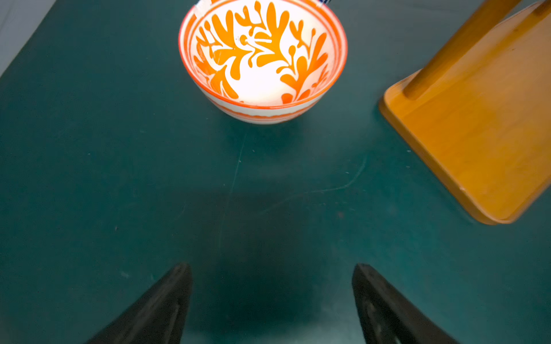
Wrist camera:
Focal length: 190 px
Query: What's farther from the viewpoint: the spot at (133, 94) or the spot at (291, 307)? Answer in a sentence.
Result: Looking at the spot at (133, 94) and the spot at (291, 307), the one further back is the spot at (133, 94).
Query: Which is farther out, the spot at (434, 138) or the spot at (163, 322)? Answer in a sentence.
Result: Of the spot at (434, 138) and the spot at (163, 322), the camera is farther from the spot at (434, 138).
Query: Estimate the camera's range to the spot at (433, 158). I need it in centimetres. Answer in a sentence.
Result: From the viewpoint of this photo, the spot at (433, 158) is 16.1 centimetres away.
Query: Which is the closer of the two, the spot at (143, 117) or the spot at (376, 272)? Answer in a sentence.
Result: Between the spot at (143, 117) and the spot at (376, 272), the one that comes first in depth is the spot at (376, 272).
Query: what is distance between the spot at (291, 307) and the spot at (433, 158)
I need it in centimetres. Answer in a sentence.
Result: The direct distance between the spot at (291, 307) and the spot at (433, 158) works out to 15.8 centimetres.
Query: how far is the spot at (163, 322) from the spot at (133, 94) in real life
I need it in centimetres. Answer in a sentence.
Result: A string stretched from the spot at (133, 94) to the spot at (163, 322) would measure 17.9 centimetres.
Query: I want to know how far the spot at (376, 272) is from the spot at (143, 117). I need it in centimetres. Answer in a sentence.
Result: From the spot at (376, 272) to the spot at (143, 117) it is 19.9 centimetres.
